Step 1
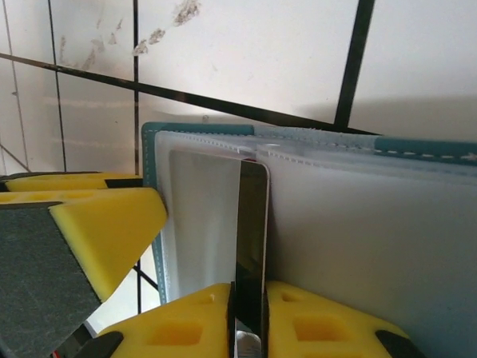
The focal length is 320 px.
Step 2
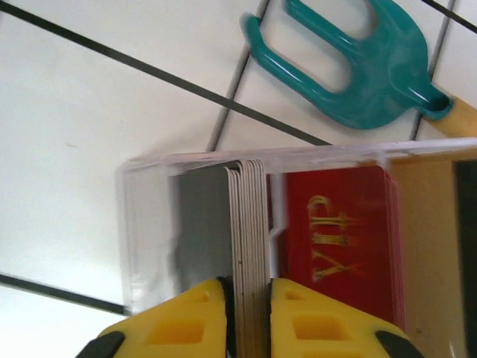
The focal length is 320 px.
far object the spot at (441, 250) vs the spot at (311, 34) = The spot at (311, 34)
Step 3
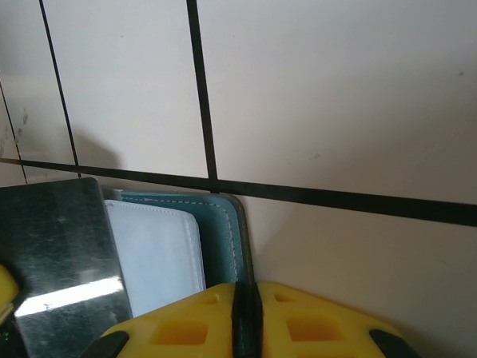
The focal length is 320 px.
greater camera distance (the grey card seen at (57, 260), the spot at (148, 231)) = The grey card seen at (57, 260)
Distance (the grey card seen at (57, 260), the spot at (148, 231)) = 2.0 inches
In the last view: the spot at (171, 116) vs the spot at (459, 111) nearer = The spot at (459, 111)
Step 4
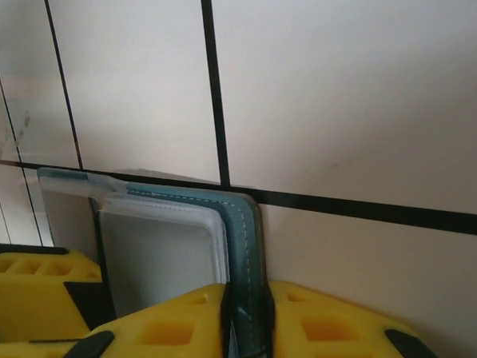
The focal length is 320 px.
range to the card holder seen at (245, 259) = 3.5 inches
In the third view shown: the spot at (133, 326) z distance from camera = 2.6 inches
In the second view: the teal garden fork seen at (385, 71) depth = 6.2 inches
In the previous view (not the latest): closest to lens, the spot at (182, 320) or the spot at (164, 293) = The spot at (182, 320)
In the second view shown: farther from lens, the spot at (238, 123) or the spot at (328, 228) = The spot at (238, 123)
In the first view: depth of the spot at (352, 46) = 2.9 inches
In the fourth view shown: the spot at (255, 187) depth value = 3.4 inches
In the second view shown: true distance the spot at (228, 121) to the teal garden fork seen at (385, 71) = 3.3 inches
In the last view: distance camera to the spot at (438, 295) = 2.4 inches
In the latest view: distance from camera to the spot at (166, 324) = 2.8 inches
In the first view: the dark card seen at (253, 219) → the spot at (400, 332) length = 1.6 inches
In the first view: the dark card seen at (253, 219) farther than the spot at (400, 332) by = 0.9 inches
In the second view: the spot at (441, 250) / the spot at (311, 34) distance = 4.5 inches
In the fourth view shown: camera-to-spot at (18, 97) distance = 7.7 inches
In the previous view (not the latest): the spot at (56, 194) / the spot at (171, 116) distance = 2.7 inches
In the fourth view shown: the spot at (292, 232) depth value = 3.2 inches
